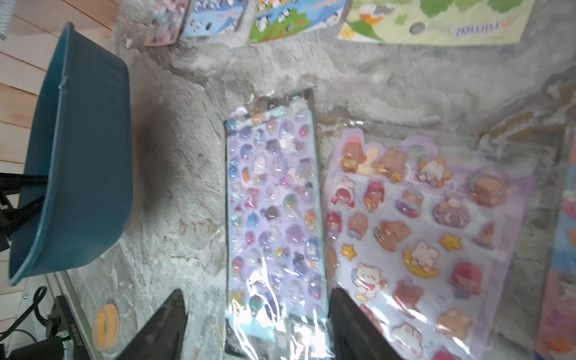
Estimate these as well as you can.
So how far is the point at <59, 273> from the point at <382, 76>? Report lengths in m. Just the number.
0.59
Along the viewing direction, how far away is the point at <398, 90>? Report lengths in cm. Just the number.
16
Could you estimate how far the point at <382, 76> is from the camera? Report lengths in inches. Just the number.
6
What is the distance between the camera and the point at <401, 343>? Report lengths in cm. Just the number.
14
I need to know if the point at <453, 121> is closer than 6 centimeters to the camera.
No
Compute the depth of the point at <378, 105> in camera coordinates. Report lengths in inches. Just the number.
6
